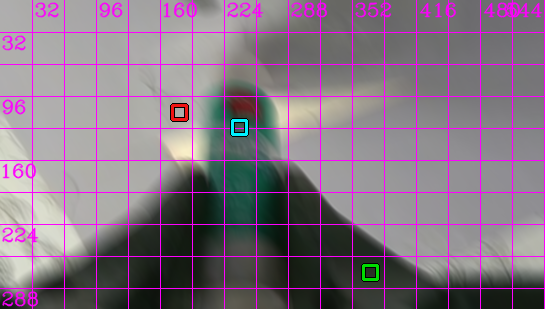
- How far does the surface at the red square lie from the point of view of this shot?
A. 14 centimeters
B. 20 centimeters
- B. 20 centimeters
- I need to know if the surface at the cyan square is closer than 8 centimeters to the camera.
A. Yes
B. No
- B. No
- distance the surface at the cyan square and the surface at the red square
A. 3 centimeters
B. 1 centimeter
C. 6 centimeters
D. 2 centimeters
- C. 6 centimeters
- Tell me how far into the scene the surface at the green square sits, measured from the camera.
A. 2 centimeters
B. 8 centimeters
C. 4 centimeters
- B. 8 centimeters
